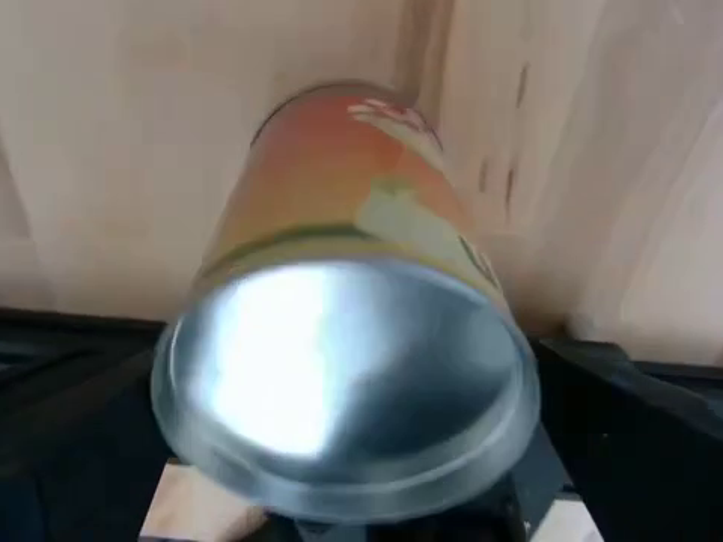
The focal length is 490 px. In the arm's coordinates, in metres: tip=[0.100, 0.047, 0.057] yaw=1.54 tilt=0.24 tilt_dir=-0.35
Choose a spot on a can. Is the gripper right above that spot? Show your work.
Can: at (347, 390)
Spot straight below the gripper: (363, 357)
Offset right in the picture ≈ -0.003 m
Offset up in the picture ≈ 0.012 m (measured parallel to the ground, though from here the point appears below the landing spot)
Picture right, in the arm's axes = (cos(yaw), sin(yaw)) = (cos(1.54), sin(1.54)) = (0.031, 1.000)
Picture up, in the arm's axes = (-sin(yaw), cos(yaw)) = (-1.000, 0.031)
Move = offset right * picture right + offset up * picture up = -0.003 * (0.031, 1.000) + 0.012 * (-1.000, 0.031) = (-0.012, -0.003) m
New position = tip + move = (0.100, 0.047) + (-0.012, -0.003) = (0.088, 0.044) m
Length of the move = sqrt((-0.012)^2 + (-0.003)^2) = 0.012 m
Lined up (within 0.02 m)? 0.012 < 0.02, so yes
